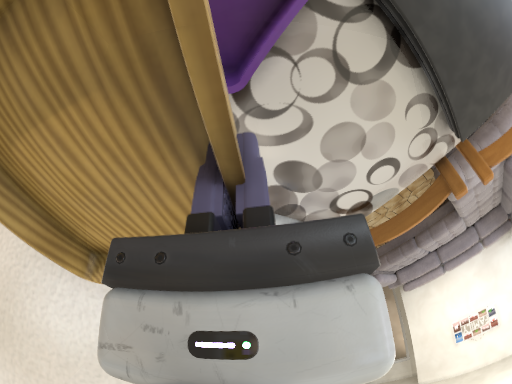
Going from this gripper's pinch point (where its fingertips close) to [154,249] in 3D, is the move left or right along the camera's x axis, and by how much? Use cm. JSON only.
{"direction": "left", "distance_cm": 2.4}

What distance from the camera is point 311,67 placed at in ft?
0.82

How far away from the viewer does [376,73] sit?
0.827ft

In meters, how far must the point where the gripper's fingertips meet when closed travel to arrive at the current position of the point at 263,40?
0.15

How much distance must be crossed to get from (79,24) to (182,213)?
0.16 metres

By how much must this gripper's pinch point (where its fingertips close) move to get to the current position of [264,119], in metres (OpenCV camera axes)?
(0.024, -0.088, 0.184)

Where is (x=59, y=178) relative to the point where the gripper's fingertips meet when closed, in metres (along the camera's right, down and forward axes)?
(-0.164, 0.008, 0.009)

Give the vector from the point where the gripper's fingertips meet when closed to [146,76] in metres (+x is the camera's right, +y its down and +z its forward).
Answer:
(-0.045, -0.039, -0.038)

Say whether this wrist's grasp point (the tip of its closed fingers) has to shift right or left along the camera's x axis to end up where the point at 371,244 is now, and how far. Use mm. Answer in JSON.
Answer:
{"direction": "right", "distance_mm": 46}

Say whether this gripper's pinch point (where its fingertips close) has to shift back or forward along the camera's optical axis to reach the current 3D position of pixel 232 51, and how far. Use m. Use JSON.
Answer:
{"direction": "forward", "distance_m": 0.097}

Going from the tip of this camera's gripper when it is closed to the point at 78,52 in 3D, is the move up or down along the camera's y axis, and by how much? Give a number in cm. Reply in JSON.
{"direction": "up", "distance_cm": 5.3}

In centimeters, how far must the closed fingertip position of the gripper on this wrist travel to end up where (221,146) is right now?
5.5

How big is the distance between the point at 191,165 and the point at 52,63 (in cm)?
11.6

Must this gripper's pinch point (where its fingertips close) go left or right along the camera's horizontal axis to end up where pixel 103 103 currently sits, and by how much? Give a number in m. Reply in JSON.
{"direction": "left", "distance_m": 0.077}

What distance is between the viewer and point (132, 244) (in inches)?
2.74

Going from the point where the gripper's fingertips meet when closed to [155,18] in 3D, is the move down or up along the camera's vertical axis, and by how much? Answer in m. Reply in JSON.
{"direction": "up", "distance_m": 0.058}

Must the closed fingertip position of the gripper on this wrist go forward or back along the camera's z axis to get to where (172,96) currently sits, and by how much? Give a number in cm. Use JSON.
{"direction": "back", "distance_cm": 2.7}

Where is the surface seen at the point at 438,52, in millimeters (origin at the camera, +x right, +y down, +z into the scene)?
(238, -182, 171)

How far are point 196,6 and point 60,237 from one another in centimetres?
30.6

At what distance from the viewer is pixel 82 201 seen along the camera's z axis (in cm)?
16.5
